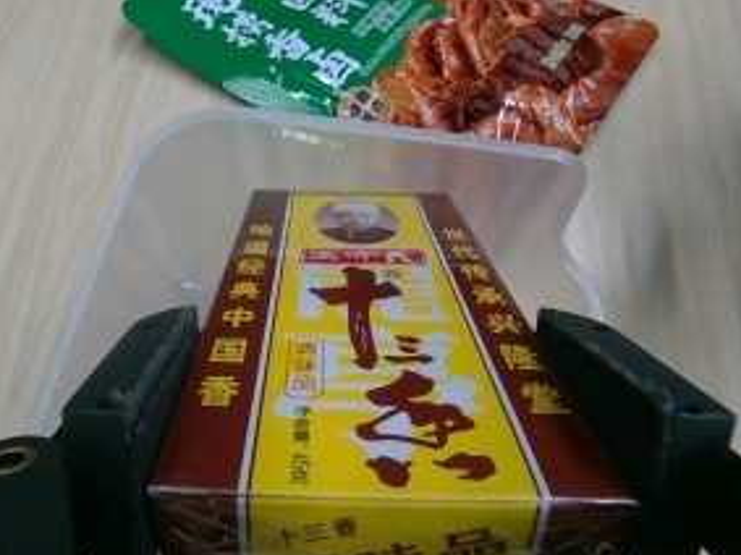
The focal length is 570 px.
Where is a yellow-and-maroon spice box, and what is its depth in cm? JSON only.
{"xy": [388, 480], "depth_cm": 7.1}
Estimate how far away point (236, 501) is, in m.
0.069
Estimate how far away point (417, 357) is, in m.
0.091
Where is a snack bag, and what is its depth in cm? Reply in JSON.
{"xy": [498, 69], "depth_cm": 27.3}
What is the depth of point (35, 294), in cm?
23.7
